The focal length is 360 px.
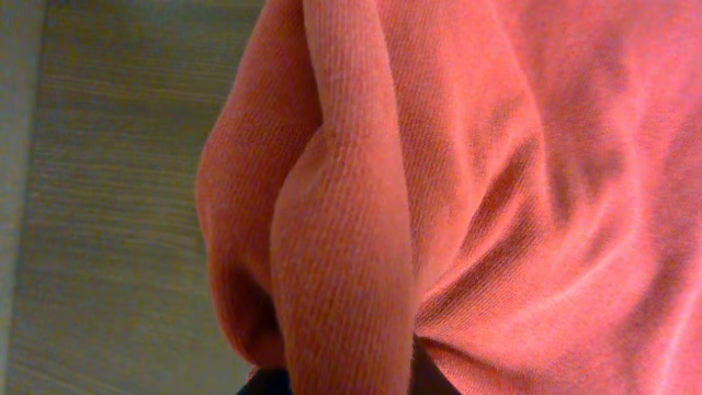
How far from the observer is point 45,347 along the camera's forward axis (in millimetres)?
266

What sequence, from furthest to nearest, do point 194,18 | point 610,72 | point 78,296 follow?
1. point 78,296
2. point 194,18
3. point 610,72

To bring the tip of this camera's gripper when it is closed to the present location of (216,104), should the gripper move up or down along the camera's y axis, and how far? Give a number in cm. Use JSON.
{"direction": "up", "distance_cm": 9.7}

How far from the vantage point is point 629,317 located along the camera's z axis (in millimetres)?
171

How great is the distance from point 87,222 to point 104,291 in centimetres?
5.3

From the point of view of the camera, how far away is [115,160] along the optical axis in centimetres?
25.5

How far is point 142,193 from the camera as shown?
0.251 meters

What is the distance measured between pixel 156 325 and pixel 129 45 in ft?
0.660

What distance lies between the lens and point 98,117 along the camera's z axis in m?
0.257

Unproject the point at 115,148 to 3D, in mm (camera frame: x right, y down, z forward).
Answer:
(-170, -36, 254)

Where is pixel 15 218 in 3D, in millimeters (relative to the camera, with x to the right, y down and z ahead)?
(-259, 16, 272)

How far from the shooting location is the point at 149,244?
25.2 centimetres

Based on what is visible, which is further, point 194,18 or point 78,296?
point 78,296

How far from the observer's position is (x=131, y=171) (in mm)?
252

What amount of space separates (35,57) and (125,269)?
17.4cm

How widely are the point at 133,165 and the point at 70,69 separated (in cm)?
8.9

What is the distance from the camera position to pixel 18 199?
0.890 feet

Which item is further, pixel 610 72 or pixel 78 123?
pixel 78 123

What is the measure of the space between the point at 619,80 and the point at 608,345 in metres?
0.127

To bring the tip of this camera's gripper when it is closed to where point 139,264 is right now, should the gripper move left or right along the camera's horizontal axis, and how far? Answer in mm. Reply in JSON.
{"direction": "left", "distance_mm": 152}

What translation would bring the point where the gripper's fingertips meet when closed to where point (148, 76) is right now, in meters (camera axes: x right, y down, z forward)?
(-0.142, -0.120, 0.154)

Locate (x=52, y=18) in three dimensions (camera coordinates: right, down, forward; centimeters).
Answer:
(-22.3, -13.5, 26.3)

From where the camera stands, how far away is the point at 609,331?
0.561 feet

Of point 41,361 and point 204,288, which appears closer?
point 204,288

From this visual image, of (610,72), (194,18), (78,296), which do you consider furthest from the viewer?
(78,296)

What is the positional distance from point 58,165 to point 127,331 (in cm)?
13.5

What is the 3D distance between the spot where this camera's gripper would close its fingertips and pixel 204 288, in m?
0.183
